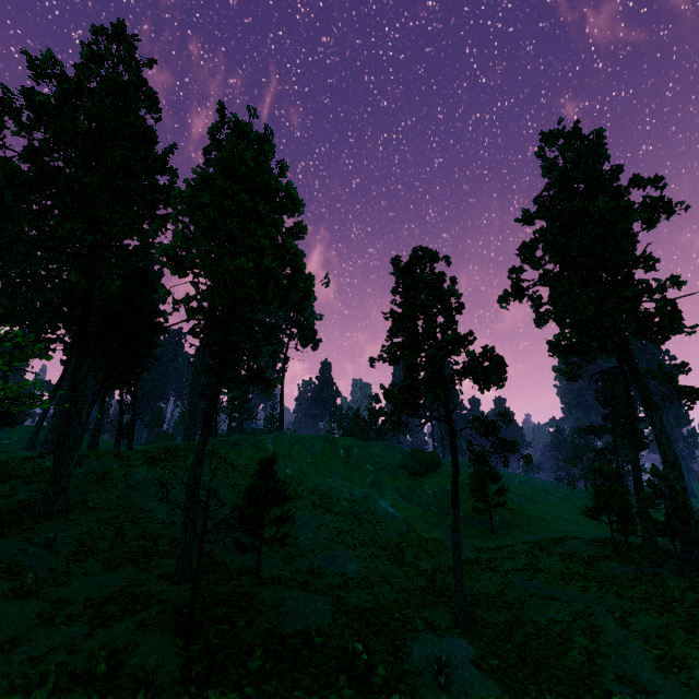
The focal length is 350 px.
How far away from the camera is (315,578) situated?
22453 millimetres

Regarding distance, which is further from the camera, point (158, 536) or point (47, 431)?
point (47, 431)

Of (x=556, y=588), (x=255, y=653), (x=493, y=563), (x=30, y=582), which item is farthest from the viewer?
(x=493, y=563)

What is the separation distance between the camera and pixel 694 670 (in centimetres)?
1456

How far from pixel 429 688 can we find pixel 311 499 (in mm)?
24451

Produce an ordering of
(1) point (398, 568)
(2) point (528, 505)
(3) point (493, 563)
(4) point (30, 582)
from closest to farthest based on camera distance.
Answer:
(4) point (30, 582)
(1) point (398, 568)
(3) point (493, 563)
(2) point (528, 505)

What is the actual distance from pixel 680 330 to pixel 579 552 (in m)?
18.9

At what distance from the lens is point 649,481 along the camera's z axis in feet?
73.8

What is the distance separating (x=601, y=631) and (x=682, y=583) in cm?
713

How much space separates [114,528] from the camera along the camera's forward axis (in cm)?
1898

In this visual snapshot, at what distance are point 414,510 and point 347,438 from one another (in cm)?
1698

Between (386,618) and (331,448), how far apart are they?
38417 millimetres

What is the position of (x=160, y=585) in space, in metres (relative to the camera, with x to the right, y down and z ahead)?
(-7.62, 9.50, 14.05)

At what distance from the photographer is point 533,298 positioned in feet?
131

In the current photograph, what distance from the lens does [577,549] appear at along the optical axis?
26.2 meters

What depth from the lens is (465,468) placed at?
67.6 metres

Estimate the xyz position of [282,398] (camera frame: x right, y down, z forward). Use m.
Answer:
(-11.14, 8.06, 57.97)

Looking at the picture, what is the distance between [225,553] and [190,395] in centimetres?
2467

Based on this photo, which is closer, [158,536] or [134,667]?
[134,667]

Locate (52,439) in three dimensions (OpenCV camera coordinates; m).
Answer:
(-26.81, 8.15, 31.59)

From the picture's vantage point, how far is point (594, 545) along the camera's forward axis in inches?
1058

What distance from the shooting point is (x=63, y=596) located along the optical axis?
12.7m

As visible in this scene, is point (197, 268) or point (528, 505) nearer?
point (197, 268)
